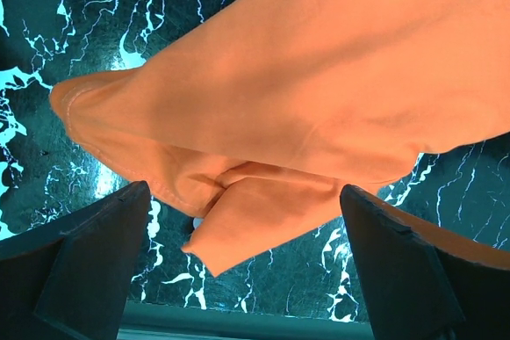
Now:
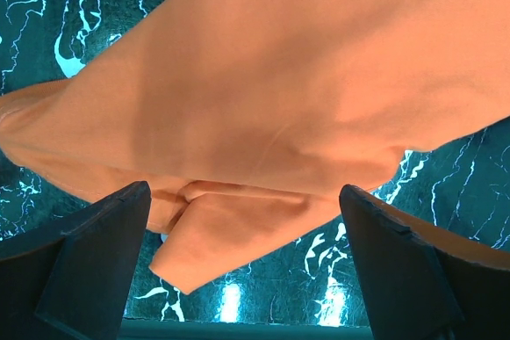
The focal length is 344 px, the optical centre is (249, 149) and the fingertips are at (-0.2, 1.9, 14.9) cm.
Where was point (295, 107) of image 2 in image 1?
[333, 102]
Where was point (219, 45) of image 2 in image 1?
[274, 45]
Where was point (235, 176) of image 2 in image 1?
[279, 158]
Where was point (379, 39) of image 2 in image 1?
[405, 50]
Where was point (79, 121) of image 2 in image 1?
[147, 102]
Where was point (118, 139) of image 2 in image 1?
[181, 119]
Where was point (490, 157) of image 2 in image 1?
[488, 166]
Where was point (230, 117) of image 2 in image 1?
[278, 106]
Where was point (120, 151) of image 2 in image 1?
[181, 130]
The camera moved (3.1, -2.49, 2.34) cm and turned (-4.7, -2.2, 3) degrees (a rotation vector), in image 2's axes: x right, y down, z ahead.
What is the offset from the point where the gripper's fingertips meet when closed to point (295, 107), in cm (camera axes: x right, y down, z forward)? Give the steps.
Same point in image 1: (333, 102)
Lens distortion: small
Without the rotation = (333, 102) rotated by (4.7, 2.2, -3) degrees = (345, 67)
Disparity in x = 345 - 295 = 50 px
Pixels from centre = 345 - 249 = 96 px
Depth = (focal length * move right - pixels from centre * move ahead) / disparity = (344 * 3.1 - 96 * 2.34) / 50 = (1066.4 - 224.64) / 50 = 841.76 / 50 = 16.8 cm
Right of the camera = (x - centre x) * depth / focal length = (295 - 249) * 16.8 / 344 = 2.2 cm
Down from the camera = (y - centre y) * depth / focal length = (107 - 149) * 16.8 / 344 = -2.1 cm
Offset = (right, down, depth) - fingertips = (2.2, -2.1, 16.8) - (-0.2, 1.9, 14.9) = (2.4, -4.0, 1.9) cm
If I closed now, would that point be between the fingertips? no
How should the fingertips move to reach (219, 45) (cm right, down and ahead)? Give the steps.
Same point in image 1: (274, 45)
Lens distortion: small
Without the rotation = (274, 45) rotated by (4.7, 2.2, -3) degrees = (282, 11)
Disparity in x = 282 - 219 = 63 px
Pixels from centre = 282 - 249 = 33 px
Depth = (focal length * move right - pixels from centre * move ahead) / disparity = (344 * 3.1 - 33 * 2.34) / 63 = (1066.4 - 77.22) / 63 = 989.18 / 63 = 15.7 cm
Right of the camera = (x - centre x) * depth / focal length = (219 - 249) * 15.7 / 344 = -1.4 cm
Down from the camera = (y - centre y) * depth / focal length = (45 - 149) * 15.7 / 344 = -4.7 cm
Offset = (right, down, depth) - fingertips = (-1.4, -4.7, 15.7) - (-0.2, 1.9, 14.9) = (-1.2, -6.6, 0.8) cm
If I closed now, would that point be between the fingertips? no
